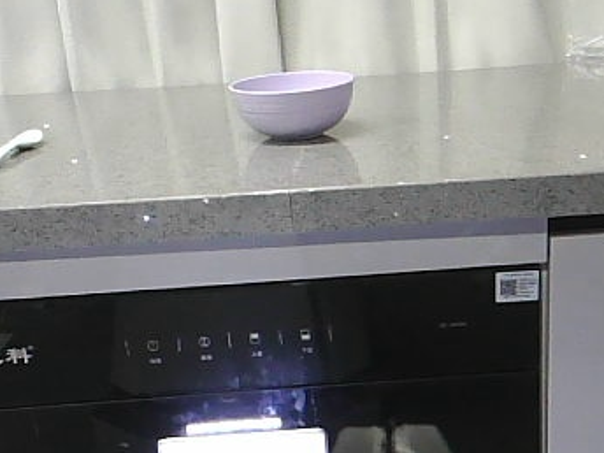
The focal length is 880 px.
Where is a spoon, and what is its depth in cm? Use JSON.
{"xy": [27, 139], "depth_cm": 96.2}
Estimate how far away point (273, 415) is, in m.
0.850
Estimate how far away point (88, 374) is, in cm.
82.6
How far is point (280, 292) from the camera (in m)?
0.802
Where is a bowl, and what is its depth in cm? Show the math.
Pixel: (292, 104)
Opposite edges: (237, 105), (348, 105)
Size in the image = 348 − 237 = 111 px
Physical size ≈ 11.3 cm
Distance = focal length × physical size / size in the image = 880 × 11.3 / 111 = 89.6 cm
